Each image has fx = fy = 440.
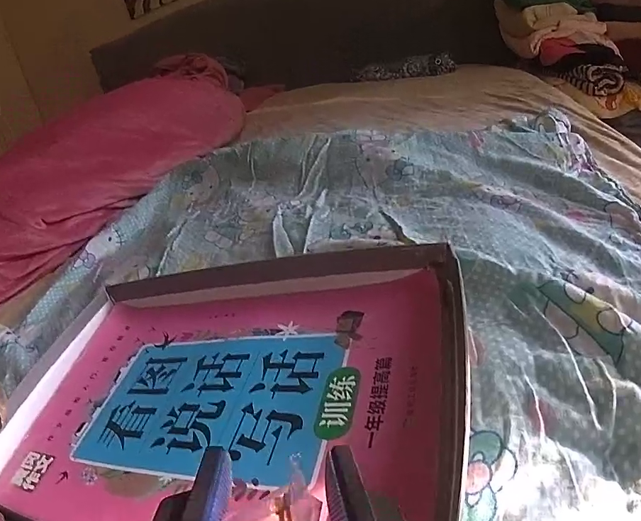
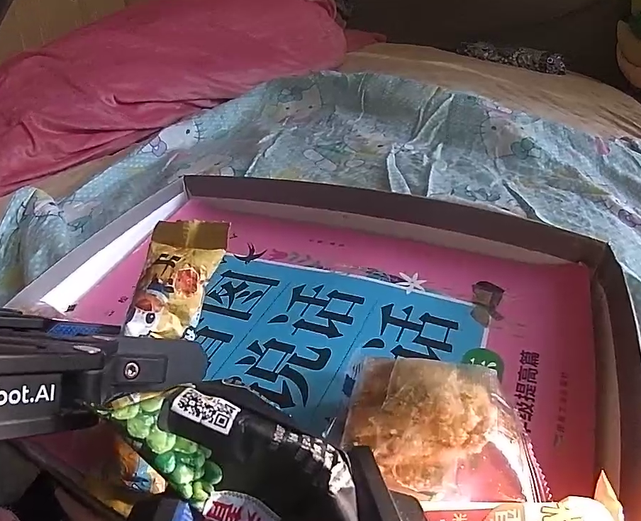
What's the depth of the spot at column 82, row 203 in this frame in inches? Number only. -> 15.0
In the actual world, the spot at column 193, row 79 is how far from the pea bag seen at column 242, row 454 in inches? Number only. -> 28.9
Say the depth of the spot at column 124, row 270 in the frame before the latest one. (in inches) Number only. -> 18.5
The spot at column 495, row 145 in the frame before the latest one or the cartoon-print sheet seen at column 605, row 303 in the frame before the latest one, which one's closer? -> cartoon-print sheet seen at column 605, row 303 in the frame before the latest one
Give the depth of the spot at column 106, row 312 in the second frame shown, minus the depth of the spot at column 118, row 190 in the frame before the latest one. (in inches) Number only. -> -20.9
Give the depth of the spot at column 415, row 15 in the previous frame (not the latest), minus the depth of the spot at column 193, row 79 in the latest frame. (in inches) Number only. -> 39.1
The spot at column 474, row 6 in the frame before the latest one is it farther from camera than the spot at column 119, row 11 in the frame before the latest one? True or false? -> False.
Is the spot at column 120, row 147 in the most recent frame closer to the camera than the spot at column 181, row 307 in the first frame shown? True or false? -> False.
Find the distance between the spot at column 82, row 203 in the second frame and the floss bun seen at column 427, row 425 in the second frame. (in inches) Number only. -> 15.1
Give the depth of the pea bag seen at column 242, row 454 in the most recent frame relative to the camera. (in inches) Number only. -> 3.5
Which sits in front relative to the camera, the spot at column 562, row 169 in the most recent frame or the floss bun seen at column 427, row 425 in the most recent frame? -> floss bun seen at column 427, row 425 in the most recent frame
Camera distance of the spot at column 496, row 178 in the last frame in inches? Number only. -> 15.6
